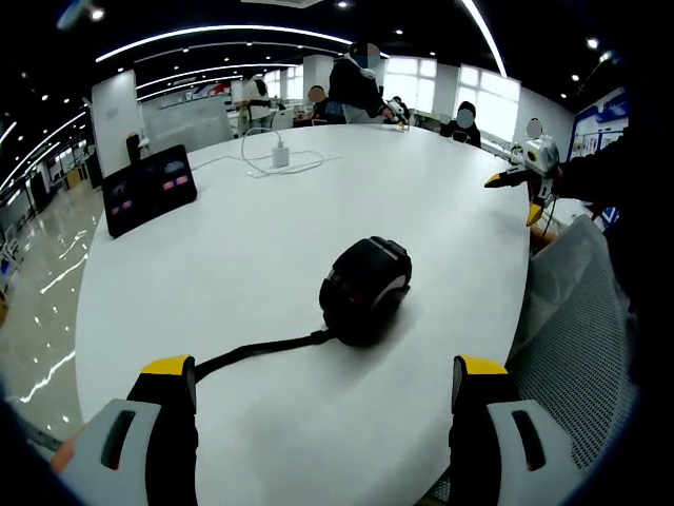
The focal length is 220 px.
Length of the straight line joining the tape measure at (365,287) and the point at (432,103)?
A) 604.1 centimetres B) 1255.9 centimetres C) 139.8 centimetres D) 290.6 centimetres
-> A
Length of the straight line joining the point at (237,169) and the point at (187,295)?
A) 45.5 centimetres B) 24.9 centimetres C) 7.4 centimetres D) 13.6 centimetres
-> A
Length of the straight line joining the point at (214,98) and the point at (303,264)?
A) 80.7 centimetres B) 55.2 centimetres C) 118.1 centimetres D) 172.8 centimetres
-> C
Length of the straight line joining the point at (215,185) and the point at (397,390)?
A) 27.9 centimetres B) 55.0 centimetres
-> B
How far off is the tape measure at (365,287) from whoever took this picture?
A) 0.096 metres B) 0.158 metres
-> B
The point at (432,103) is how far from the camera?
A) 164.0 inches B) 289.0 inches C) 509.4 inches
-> A
